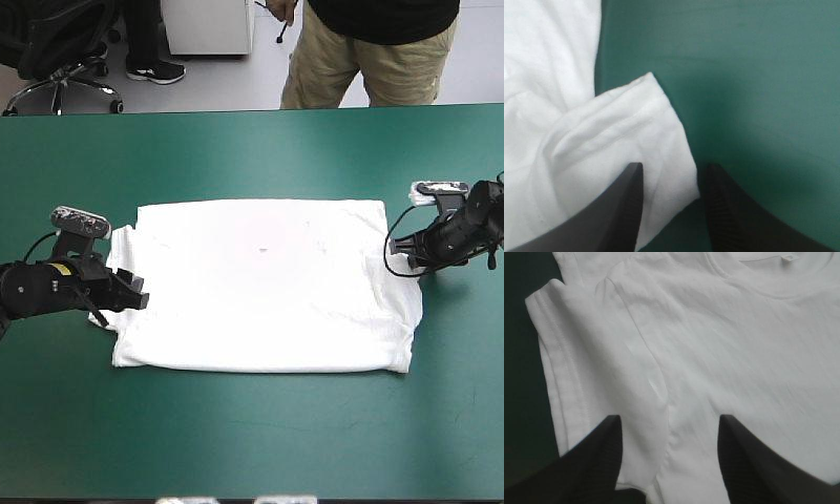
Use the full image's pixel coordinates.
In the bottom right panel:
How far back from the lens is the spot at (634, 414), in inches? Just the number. 8.5
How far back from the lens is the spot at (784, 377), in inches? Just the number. 9.9
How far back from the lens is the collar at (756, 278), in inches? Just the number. 10.9
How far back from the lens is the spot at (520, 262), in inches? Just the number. 10.3
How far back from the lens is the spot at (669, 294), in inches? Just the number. 10.4
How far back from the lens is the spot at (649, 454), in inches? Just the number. 8.3
